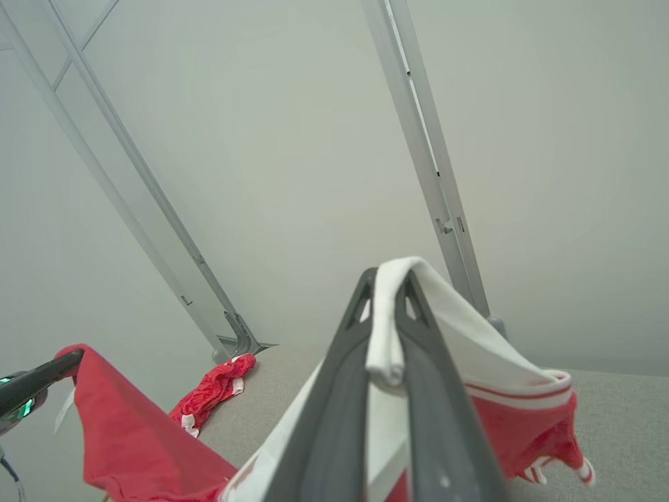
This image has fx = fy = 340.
Question: Pixel (608,78) or pixel (554,162), farther from camera?
Answer: pixel (554,162)

Question: Pixel (620,465) or pixel (374,37), farther from camera?
Answer: pixel (374,37)

Question: Let me know the depth of pixel (476,38). (Unit: m)
Answer: 0.518 m

Question: If I'm looking through this camera, how far away is pixel (654,347), in m?
Answer: 0.578 m

Question: So how far away from us is pixel (431,88) in this picture, in m?
Answer: 0.596 m

Question: Estimate how far pixel (374,37) lies from pixel (620,465) in the physical scene. (Unit: m)
Answer: 0.699 m

